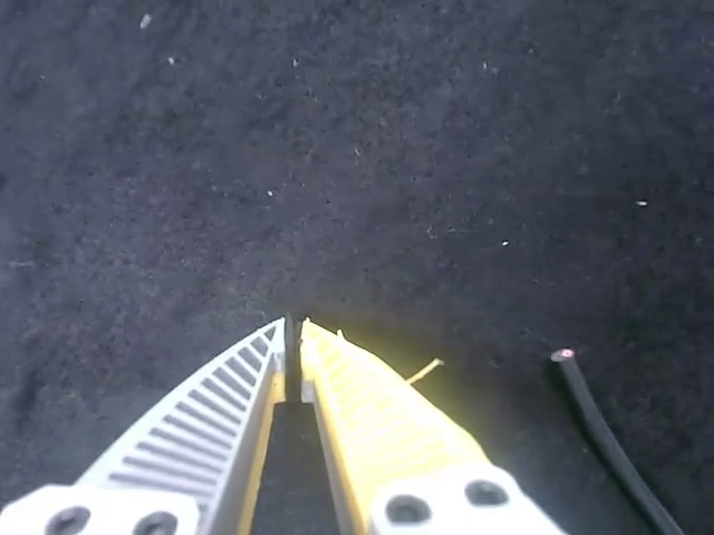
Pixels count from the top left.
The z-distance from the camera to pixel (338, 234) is 11.6 centimeters.
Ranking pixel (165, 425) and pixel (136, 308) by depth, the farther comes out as pixel (136, 308).
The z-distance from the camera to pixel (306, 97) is 11.3 centimeters.
